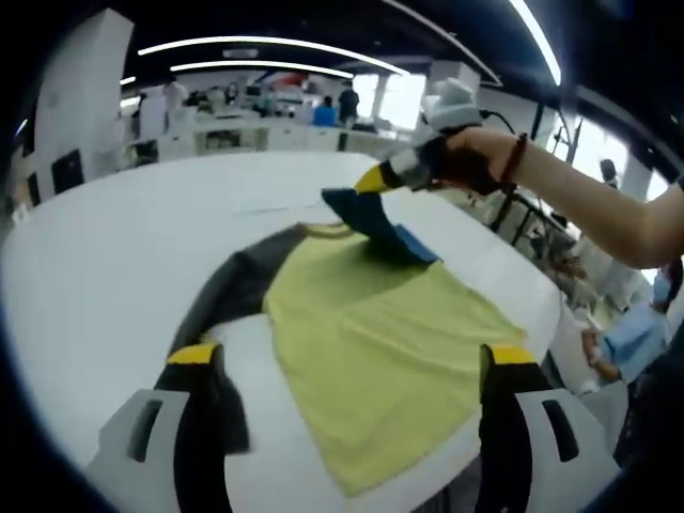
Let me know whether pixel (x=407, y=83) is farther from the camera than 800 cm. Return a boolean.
False

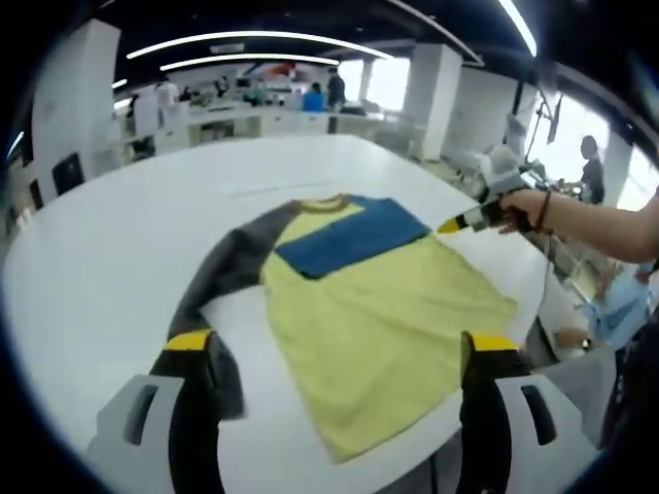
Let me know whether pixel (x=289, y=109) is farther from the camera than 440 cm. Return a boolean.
False

